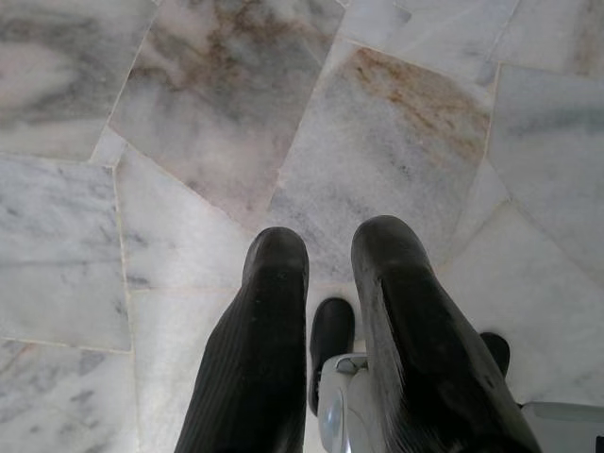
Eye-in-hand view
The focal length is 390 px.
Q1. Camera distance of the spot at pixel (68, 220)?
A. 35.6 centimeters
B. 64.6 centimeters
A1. B

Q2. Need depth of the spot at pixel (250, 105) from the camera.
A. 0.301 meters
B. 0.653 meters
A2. B

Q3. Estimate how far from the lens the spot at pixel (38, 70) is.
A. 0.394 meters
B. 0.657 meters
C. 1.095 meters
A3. B

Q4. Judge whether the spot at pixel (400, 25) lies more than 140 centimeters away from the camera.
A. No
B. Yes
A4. A

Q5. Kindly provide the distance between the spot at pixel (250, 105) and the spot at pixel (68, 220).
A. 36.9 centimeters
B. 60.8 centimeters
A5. A

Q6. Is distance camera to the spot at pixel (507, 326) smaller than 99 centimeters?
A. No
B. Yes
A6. B

